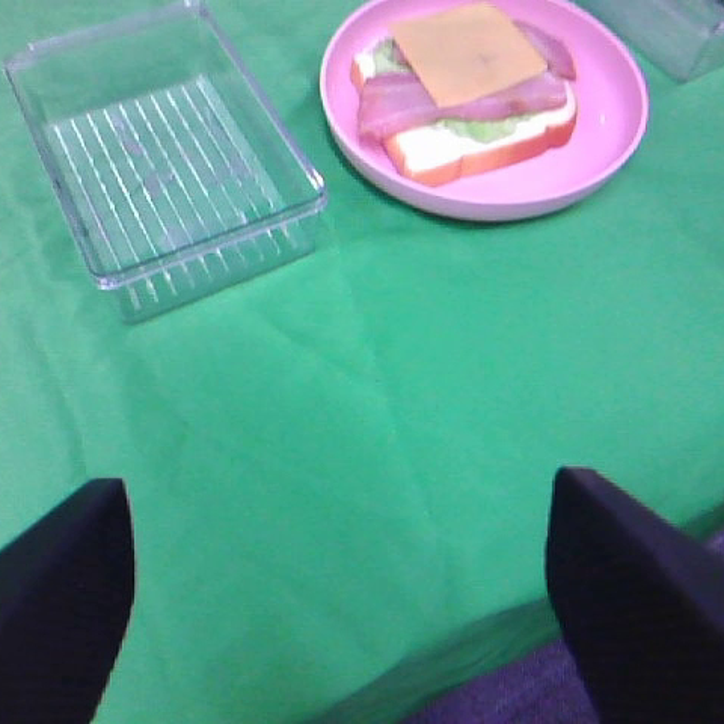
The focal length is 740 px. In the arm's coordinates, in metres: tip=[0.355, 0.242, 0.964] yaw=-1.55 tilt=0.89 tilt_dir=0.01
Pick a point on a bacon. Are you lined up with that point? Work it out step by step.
Bacon: at (397, 104)
Where the gripper would land, going straight down: (313, 674)
Gap right in the image ≈ 0.046 m
Gap up in the image ≈ 0.328 m
Image right, in the arm's axes = (cos(yaw), sin(yaw)) = (cos(-1.55), sin(-1.55)) = (0.021, -1.000)
Image up, in the arm's axes = (-sin(yaw), cos(yaw)) = (1.000, 0.021)
Move = gap right · image right + gap up · image up = 0.046 · (0.021, -1.000) + 0.328 · (1.000, 0.021) = (0.329, -0.039) m
Target = tip + move = (0.355, 0.242) + (0.329, -0.039) = (0.684, 0.203) m
Distance to move = √(0.329² + (-0.039)²) = 0.331 m
Lined up (within 0.02 m)? 0.331 ≥ 0.02, so no
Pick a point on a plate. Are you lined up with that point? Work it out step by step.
Plate: at (536, 187)
Where the gripper would land, going straight down: (313, 674)
Gap right in the image ≈ 0.135 m
Gap up in the image ≈ 0.282 m
Image right, in the arm's axes = (cos(yaw), sin(yaw)) = (cos(-1.55), sin(-1.55)) = (0.021, -1.000)
Image up, in the arm's axes = (-sin(yaw), cos(yaw)) = (1.000, 0.021)
Move = gap right · image right + gap up · image up = 0.135 · (0.021, -1.000) + 0.282 · (1.000, 0.021) = (0.285, -0.129) m
Target = tip + move = (0.355, 0.242) + (0.285, -0.129) = (0.640, 0.113) m
Distance to move = √(0.285² + (-0.129)²) = 0.313 m
Lined up (within 0.02 m)? 0.313 ≥ 0.02, so no
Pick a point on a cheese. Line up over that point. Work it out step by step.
Cheese: at (468, 52)
Where the gripper would land, going straight down: (313, 674)
Gap right in the image ≈ 0.094 m
Gap up in the image ≈ 0.375 m
Image right, in the arm's axes = (cos(yaw), sin(yaw)) = (cos(-1.55), sin(-1.55)) = (0.021, -1.000)
Image up, in the arm's axes = (-sin(yaw), cos(yaw)) = (1.000, 0.021)
Move = gap right · image right + gap up · image up = 0.094 · (0.021, -1.000) + 0.375 · (1.000, 0.021) = (0.377, -0.086) m
Target = tip + move = (0.355, 0.242) + (0.377, -0.086) = (0.732, 0.156) m
Distance to move = √(0.377² + (-0.086)²) = 0.387 m
Lined up to begin with (within 0.02 m)? 0.387 ≥ 0.02, so no
